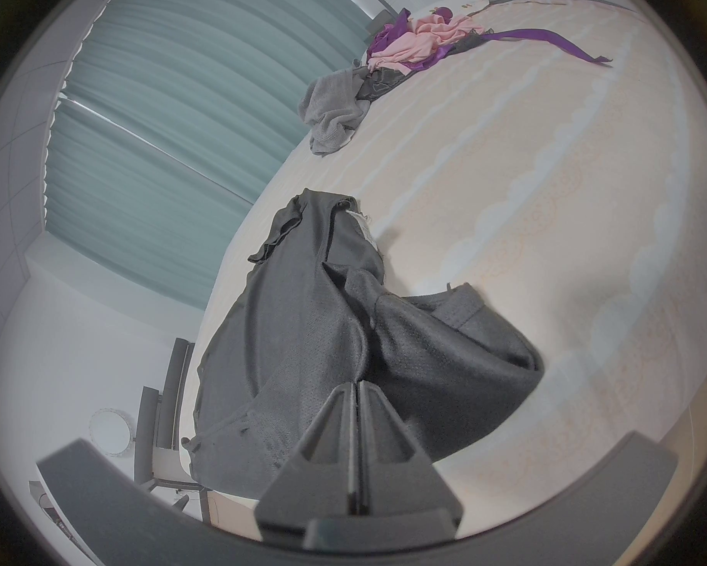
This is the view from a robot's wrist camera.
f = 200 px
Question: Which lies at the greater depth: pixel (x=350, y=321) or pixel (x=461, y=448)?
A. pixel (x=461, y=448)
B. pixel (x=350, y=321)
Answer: B

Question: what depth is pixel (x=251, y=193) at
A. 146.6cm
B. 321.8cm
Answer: A

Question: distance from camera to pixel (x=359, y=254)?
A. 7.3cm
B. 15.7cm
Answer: B

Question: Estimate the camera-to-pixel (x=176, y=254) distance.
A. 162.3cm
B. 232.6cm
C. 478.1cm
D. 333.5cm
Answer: A

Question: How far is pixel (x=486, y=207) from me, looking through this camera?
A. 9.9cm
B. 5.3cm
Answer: A

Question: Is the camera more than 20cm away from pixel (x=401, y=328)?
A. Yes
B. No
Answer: B

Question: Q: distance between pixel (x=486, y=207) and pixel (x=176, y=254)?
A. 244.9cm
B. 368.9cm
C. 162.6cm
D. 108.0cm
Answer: A

